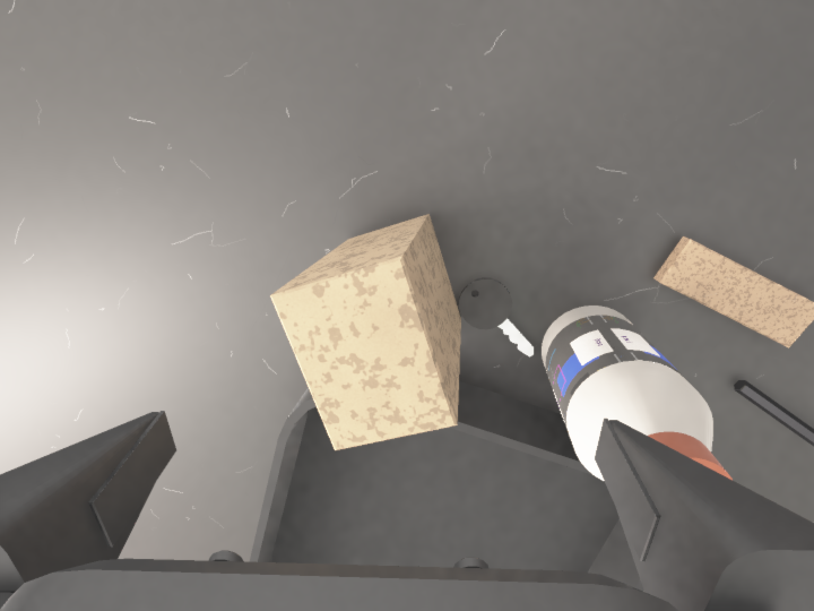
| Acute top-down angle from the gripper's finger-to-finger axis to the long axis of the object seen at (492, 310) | 27 degrees |
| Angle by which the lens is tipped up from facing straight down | 20 degrees |
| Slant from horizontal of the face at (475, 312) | 0 degrees |
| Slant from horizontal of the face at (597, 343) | 90 degrees |
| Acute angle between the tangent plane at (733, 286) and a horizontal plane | 0 degrees |
